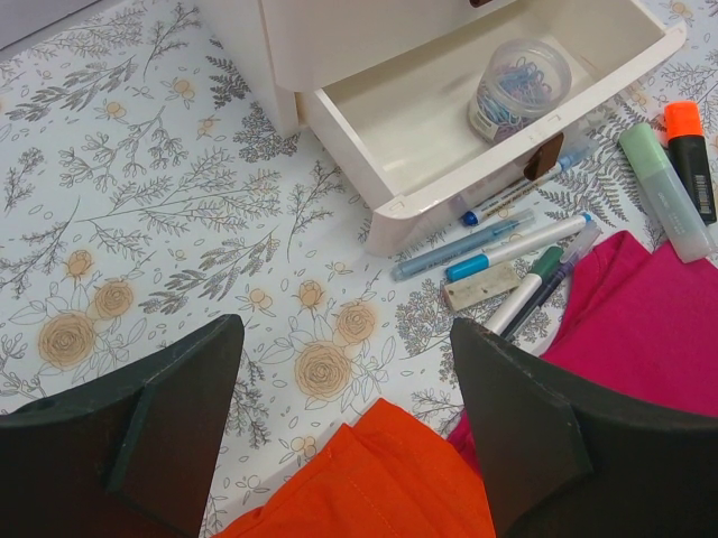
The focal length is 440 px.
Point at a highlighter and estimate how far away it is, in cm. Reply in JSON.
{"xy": [684, 226], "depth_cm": 32.3}
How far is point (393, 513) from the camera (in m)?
0.249
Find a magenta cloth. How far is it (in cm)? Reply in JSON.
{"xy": [636, 330], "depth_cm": 30.7}
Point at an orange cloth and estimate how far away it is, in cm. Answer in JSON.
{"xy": [385, 476], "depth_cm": 25.8}
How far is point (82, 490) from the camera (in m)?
0.063
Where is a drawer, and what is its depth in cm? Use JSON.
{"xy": [393, 122], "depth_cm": 36.4}
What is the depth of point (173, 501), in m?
0.094
